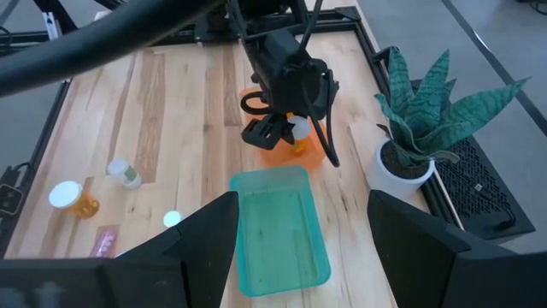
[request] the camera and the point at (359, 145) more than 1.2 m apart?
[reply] No
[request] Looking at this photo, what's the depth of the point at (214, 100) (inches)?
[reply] 24.8 in
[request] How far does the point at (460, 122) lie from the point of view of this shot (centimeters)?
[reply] 37.4 cm
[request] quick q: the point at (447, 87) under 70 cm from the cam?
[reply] Yes
